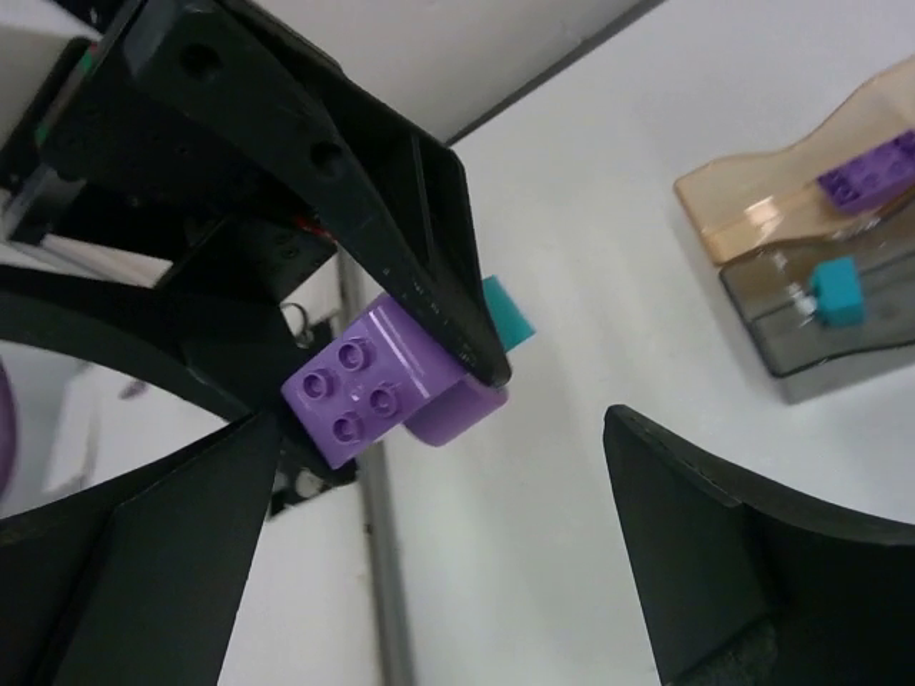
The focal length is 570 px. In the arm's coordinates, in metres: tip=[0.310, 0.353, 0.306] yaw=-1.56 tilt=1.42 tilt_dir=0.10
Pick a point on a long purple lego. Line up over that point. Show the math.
Long purple lego: pixel (382, 378)
Spot straight below the gripper: (673, 566)
Offset right in the picture ≈ -0.020 m
Offset up in the picture ≈ 0.017 m
Picture right, in the arm's axes = (cos(yaw), sin(yaw)) = (cos(-1.56), sin(-1.56)) = (0.011, -1.000)
Picture up, in the arm's axes = (-sin(yaw), cos(yaw)) = (1.000, 0.011)
Move = offset right × picture right + offset up × picture up = -0.020 × (0.011, -1.000) + 0.017 × (1.000, 0.011) = (0.017, 0.020) m
Goal = tip + move = (0.310, 0.353) + (0.017, 0.020) = (0.327, 0.373) m
Distance to move = √(0.017² + 0.020²) = 0.026 m
Lined up before moving (within 0.02 m)? 0.026 ≥ 0.02, so no
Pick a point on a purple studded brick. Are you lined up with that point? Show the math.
Purple studded brick: pixel (878, 175)
Spot straight below the gripper: (673, 566)
Offset right in the picture ≈ 0.178 m
Offset up in the picture ≈ 0.214 m
Picture right, in the arm's axes = (cos(yaw), sin(yaw)) = (cos(-1.56), sin(-1.56)) = (0.011, -1.000)
Picture up, in the arm's axes = (-sin(yaw), cos(yaw)) = (1.000, 0.011)
Move = offset right × picture right + offset up × picture up = 0.178 × (0.011, -1.000) + 0.214 × (1.000, 0.011) = (0.216, -0.176) m
Goal = tip + move = (0.310, 0.353) + (0.216, -0.176) = (0.526, 0.177) m
Distance to move = √(0.216² + (-0.176)²) = 0.279 m
Lined up (within 0.02 m)? 0.279 ≥ 0.02, so no
